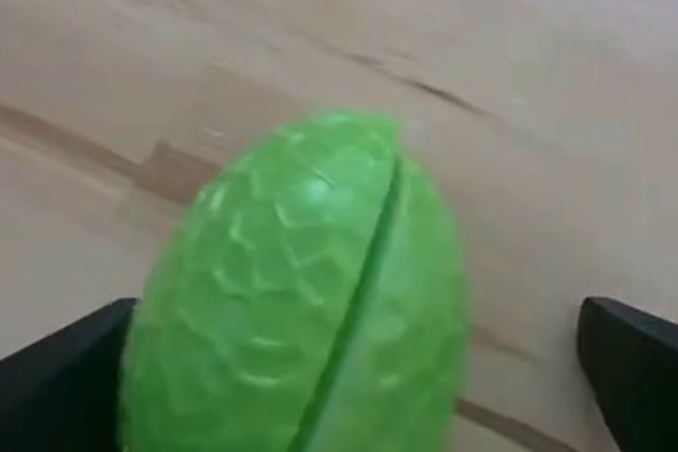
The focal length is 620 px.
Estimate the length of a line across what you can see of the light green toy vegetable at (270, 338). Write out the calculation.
Physical size ≈ 4.6 cm
Edge pixels: (131, 327), (461, 353)
Size in the image = √((461 - 131)² + (353 - 327)²) = 331 px
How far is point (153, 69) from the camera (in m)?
0.14
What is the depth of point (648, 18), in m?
0.13
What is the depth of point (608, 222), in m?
0.12
